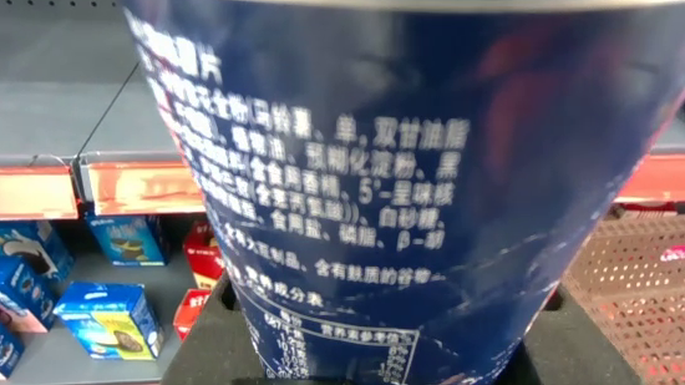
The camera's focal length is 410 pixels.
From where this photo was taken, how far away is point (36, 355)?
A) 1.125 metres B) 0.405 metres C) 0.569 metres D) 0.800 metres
C)

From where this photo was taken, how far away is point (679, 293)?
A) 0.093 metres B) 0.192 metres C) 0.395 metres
C)

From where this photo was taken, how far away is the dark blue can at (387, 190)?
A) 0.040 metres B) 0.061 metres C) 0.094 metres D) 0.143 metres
A)

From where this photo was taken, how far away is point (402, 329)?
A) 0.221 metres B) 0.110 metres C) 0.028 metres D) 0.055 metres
D)

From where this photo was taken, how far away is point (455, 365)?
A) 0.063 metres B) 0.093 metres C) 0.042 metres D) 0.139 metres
A)

